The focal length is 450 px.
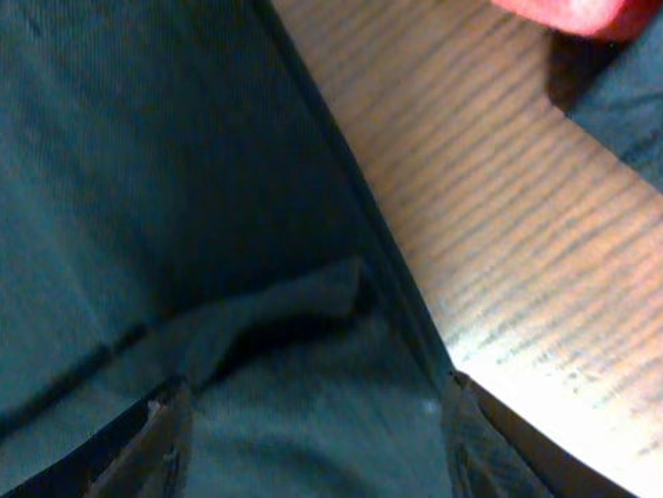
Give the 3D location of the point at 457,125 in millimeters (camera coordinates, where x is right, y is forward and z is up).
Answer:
(30, 108, 30)

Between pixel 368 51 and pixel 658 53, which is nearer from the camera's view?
pixel 658 53

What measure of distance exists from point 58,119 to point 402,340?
105mm

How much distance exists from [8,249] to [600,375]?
0.159m

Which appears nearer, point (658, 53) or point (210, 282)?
point (658, 53)

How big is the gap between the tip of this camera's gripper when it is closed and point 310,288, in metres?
0.031

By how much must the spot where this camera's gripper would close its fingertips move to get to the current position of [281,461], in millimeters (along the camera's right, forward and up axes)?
(-9, 23, -22)

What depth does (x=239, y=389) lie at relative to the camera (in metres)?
0.114

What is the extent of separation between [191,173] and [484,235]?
0.075m

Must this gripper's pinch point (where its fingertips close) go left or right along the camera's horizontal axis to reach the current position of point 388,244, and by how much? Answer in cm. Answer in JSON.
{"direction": "right", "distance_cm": 1.8}

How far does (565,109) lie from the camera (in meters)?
0.106

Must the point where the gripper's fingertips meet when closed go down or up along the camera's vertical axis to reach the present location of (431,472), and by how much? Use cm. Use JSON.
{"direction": "down", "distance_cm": 2.4}

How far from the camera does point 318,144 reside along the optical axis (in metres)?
0.110

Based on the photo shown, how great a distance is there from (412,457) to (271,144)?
0.088m

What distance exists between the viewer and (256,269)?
11.5 cm

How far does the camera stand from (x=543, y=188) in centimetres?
10.9

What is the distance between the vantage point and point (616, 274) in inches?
4.39

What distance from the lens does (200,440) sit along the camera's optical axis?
4.62 inches

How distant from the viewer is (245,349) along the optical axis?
115 mm

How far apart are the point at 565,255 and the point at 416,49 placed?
0.061 meters

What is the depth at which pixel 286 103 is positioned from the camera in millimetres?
108

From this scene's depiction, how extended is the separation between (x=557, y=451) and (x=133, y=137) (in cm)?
11.1

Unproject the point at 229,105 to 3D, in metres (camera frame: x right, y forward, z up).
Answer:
(-0.025, 0.109, 0.035)

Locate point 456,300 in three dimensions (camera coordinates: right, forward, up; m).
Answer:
(0.031, 0.114, -0.013)
